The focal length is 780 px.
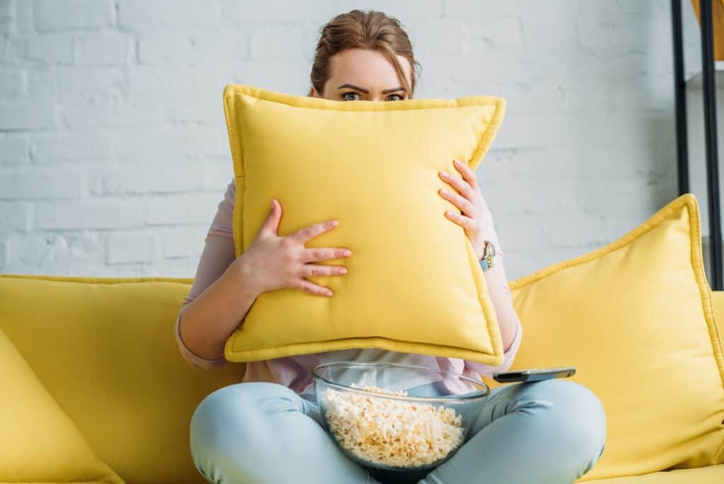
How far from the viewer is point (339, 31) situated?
139cm

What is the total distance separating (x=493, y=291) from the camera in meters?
1.19

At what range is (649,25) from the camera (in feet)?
6.61

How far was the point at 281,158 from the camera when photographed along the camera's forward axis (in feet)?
3.59

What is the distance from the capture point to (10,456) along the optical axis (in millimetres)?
1065

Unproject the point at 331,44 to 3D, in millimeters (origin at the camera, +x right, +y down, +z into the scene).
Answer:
(-54, -349, 1388)

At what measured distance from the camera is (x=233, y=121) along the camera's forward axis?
1160 millimetres

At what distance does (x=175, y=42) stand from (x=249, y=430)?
128 cm

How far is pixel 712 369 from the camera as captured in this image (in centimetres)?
126

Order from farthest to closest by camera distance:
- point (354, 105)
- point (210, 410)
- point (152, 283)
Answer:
point (152, 283) > point (354, 105) > point (210, 410)

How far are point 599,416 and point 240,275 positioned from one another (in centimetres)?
51

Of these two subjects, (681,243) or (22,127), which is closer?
(681,243)

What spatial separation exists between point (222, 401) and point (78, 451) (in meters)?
0.32

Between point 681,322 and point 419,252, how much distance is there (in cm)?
52

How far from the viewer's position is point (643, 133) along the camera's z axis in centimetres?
201

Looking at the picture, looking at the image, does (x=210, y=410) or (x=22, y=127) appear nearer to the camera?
(x=210, y=410)

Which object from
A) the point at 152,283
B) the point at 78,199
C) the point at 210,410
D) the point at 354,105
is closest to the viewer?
the point at 210,410

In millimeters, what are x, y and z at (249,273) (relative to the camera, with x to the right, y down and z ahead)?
(-156, 43, 1083)

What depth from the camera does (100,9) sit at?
6.36 feet

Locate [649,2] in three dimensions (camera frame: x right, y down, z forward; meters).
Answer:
(0.74, -0.62, 2.02)

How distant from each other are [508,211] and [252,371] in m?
0.96

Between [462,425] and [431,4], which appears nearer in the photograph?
[462,425]

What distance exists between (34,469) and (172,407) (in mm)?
237
